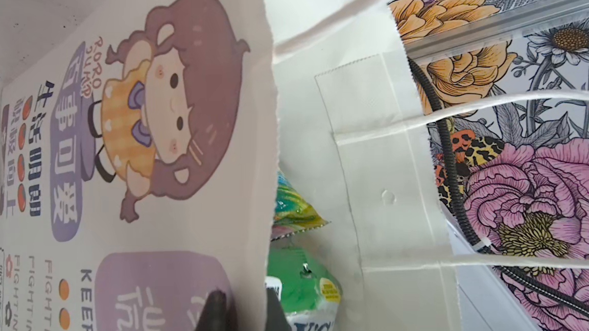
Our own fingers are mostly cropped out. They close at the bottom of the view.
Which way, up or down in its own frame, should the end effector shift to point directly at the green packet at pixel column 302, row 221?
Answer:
down
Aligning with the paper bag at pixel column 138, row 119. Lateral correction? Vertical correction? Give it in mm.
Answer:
left 38 and up 30
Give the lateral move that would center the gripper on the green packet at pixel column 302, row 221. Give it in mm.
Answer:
right 36
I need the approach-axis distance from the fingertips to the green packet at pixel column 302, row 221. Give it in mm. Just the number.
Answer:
93
